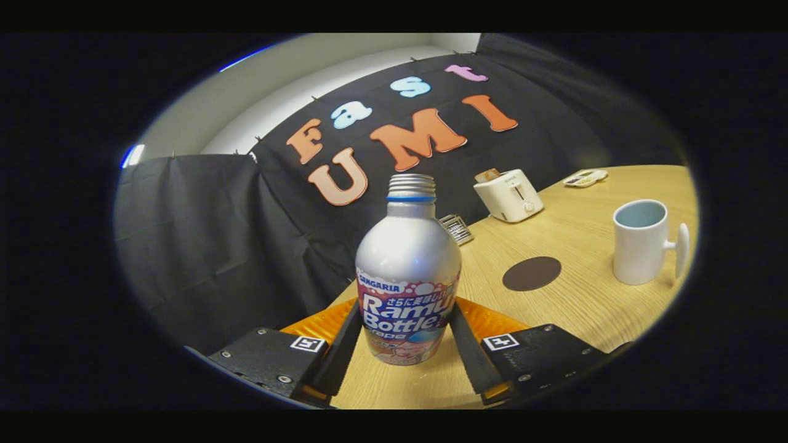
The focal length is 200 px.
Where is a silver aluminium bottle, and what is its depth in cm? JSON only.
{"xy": [409, 262], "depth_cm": 10.2}
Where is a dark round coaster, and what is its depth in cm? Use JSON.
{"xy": [537, 269], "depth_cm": 29.8}
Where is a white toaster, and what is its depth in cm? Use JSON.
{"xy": [507, 192], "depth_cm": 51.3}
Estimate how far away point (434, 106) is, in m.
0.76
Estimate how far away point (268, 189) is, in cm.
101.7
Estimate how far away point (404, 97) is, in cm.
77.6
